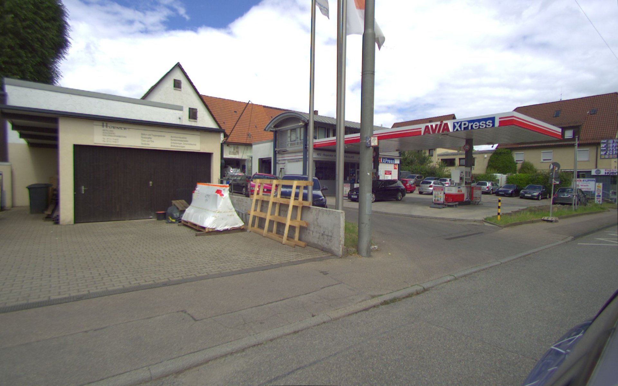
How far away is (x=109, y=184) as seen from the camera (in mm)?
10866

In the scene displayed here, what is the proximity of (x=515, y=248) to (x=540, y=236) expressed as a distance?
2.91m

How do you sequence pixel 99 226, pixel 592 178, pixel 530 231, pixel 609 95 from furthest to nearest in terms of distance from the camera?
pixel 609 95 > pixel 592 178 > pixel 530 231 > pixel 99 226

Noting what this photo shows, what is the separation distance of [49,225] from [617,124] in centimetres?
5526

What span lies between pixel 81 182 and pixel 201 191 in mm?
4076

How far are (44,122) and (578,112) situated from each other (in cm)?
5650

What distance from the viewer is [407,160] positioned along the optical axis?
49891 mm

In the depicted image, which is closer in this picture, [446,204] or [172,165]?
[172,165]

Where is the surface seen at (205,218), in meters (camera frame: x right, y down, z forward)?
(-2.78, 0.78, 8.95)

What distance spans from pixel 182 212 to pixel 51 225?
373 cm

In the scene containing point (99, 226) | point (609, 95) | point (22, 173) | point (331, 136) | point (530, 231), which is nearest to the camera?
point (99, 226)

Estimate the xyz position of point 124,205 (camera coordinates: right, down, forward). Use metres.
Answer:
(-6.29, 0.55, 11.17)

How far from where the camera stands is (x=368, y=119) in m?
6.66

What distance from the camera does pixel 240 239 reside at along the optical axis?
8128mm

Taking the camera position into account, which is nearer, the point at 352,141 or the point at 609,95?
the point at 352,141

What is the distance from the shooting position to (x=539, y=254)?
7.78m

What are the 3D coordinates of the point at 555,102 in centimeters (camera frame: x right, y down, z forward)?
(3646, -1212, 4654)

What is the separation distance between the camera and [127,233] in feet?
28.5

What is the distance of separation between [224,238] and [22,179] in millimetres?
11936

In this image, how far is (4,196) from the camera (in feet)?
40.7

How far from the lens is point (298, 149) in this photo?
27.4 metres

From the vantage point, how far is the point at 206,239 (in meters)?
8.04

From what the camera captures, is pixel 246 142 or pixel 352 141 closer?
pixel 352 141
